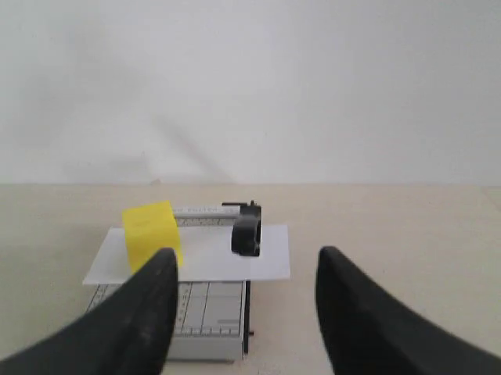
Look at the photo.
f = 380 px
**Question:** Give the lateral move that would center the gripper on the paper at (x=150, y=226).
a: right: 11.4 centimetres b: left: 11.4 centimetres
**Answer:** b

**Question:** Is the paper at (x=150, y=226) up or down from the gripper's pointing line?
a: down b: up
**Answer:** a

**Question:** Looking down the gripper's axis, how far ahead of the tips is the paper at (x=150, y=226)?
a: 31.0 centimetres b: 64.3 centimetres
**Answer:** a

